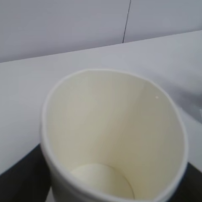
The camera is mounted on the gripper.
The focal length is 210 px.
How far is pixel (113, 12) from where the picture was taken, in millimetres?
438
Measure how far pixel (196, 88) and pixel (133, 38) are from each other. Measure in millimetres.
225
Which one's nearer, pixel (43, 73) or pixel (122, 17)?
pixel (43, 73)
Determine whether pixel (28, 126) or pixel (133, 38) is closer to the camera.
pixel (28, 126)
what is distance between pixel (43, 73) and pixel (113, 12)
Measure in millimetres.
217
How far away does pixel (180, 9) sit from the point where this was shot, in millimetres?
575
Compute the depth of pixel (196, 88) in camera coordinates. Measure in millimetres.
358
